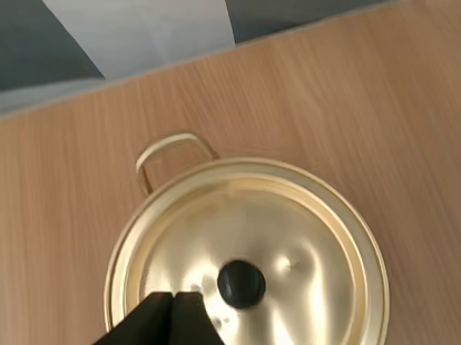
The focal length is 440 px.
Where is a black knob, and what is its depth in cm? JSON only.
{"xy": [241, 281], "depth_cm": 23.3}
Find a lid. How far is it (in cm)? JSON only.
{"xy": [315, 292], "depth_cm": 25.1}
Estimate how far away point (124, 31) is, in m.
0.411
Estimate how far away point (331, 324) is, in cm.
24.6
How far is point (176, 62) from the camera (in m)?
0.449
